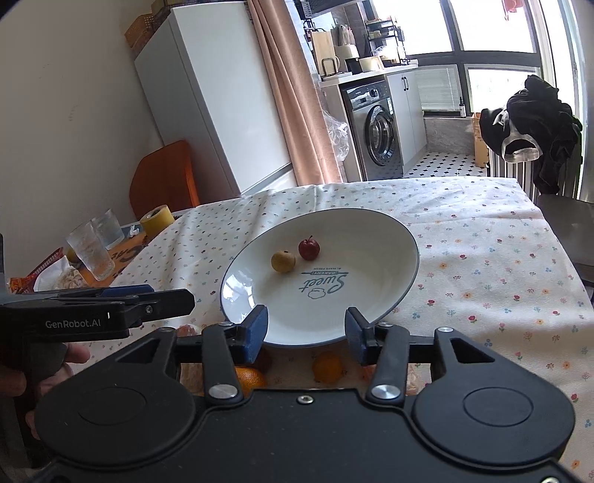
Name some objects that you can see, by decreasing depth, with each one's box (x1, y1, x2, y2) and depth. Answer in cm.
white cabinet: [387, 71, 426, 165]; 205.1 cm
black washing machine: [342, 78, 404, 181]; 166.2 cm
wooden cutting board: [311, 31, 339, 76]; 140.0 cm
pink curtain: [247, 0, 343, 185]; 126.2 cm
orange chair: [129, 140, 200, 220]; 115.9 cm
white cabinet: [135, 1, 291, 203]; 87.5 cm
clear drinking glass: [91, 209, 125, 250]; 63.9 cm
wooden cutting board: [79, 231, 148, 287]; 59.2 cm
yellow tape roll: [140, 205, 175, 240]; 58.1 cm
clear drinking glass: [67, 221, 115, 281]; 46.0 cm
red apple: [298, 236, 320, 261]; 33.8 cm
yellow-brown round fruit: [271, 251, 296, 273]; 32.8 cm
white plate: [220, 208, 419, 346]; 30.8 cm
orange fruit: [312, 351, 344, 384]; 20.4 cm
orange fruit: [235, 367, 267, 396]; 19.3 cm

